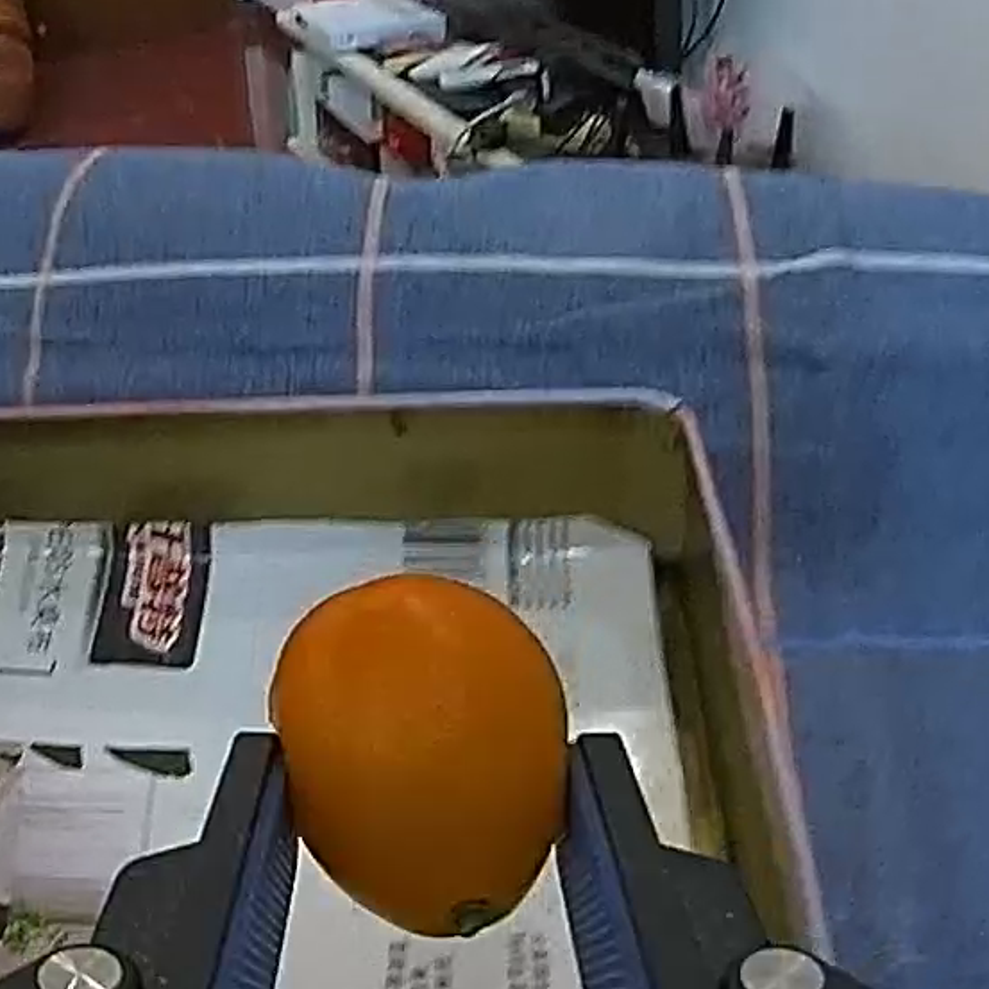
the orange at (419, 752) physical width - 3.0 centimeters
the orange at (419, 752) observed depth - 10.6 centimeters
